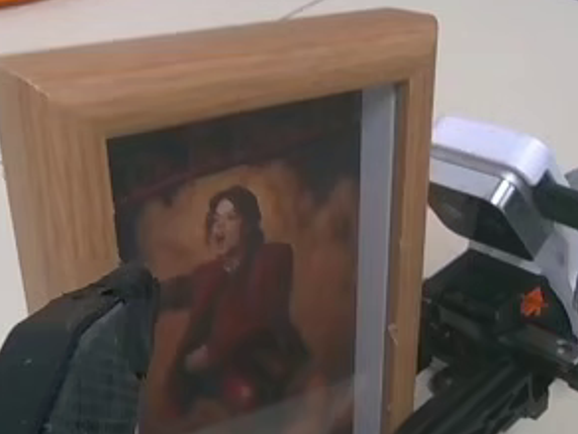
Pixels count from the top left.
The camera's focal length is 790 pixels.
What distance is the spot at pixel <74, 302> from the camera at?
Approximately 8.9 centimeters
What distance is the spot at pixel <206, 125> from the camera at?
Approximately 17.2 centimeters
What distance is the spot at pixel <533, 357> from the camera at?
Approximately 25.9 centimeters
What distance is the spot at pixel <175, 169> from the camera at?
Approximately 17.1 centimeters
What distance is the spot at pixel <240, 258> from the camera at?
Approximately 19.6 centimeters
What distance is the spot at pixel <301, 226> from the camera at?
Approximately 20.6 centimeters
